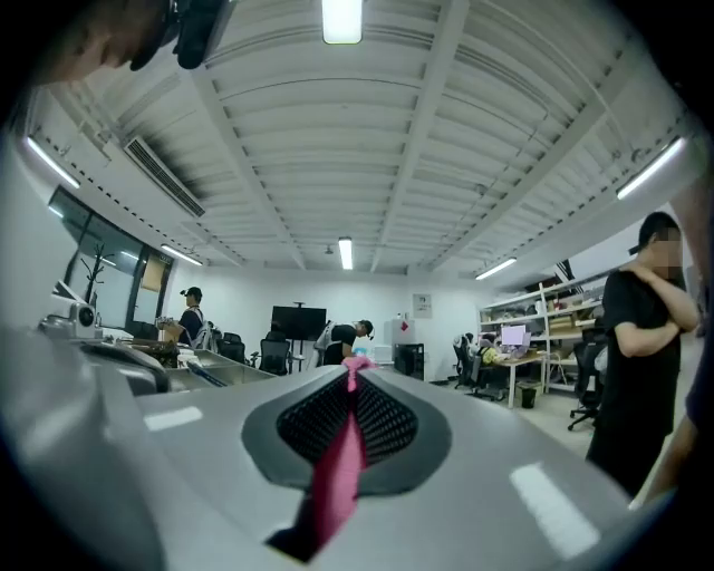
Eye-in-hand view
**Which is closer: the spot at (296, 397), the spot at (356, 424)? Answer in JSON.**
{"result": "spot at (296, 397)"}

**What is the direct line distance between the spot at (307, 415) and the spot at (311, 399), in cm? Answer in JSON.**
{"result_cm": 0.8}

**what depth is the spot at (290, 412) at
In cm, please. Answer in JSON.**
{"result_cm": 5.6}

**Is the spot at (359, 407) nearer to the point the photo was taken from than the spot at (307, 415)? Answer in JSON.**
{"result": false}

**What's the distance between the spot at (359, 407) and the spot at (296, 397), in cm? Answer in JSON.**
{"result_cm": 5.4}

